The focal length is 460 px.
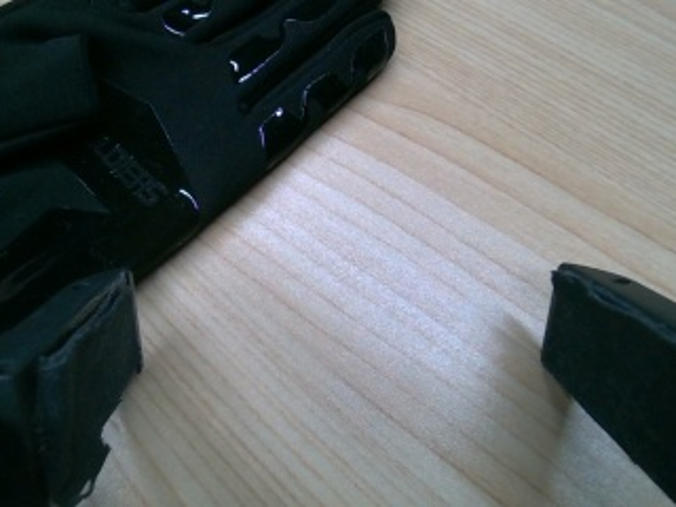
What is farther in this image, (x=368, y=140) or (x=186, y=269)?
(x=368, y=140)

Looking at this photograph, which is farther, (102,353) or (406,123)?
(406,123)

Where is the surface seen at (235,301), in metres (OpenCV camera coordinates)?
(-0.025, 0.011, 0.109)

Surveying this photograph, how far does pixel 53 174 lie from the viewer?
0.362ft

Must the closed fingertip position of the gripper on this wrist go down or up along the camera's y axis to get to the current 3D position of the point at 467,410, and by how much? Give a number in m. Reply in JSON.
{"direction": "down", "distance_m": 0.028}

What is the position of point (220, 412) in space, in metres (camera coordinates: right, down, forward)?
(-0.026, 0.035, 0.098)

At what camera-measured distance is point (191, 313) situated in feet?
0.350

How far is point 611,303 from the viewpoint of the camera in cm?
7.7

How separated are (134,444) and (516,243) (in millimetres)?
103

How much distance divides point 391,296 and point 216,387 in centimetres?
4.6

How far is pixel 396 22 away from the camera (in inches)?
6.25

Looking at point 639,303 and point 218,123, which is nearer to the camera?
point 639,303

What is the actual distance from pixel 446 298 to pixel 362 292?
0.021 metres

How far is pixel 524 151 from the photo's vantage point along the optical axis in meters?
0.137

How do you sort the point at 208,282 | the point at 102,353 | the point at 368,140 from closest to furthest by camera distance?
the point at 102,353, the point at 208,282, the point at 368,140

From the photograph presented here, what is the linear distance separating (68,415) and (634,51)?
19.0 cm

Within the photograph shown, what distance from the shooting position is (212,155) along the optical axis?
0.384 ft

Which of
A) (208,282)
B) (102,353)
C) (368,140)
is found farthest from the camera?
(368,140)

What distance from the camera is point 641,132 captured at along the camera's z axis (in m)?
0.144

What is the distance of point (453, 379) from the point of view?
0.347ft

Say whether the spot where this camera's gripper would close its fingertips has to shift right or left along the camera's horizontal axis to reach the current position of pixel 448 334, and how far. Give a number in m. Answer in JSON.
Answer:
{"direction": "right", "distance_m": 0.027}

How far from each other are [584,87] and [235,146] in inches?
4.39

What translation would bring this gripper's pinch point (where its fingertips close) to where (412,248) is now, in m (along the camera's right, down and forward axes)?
(0.020, -0.008, 0.006)

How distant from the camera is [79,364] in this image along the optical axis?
61 millimetres

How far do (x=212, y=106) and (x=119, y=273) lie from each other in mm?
60

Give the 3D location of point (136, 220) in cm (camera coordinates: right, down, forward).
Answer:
(-4.9, -0.8, 10.8)

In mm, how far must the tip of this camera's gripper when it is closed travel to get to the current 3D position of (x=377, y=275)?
11
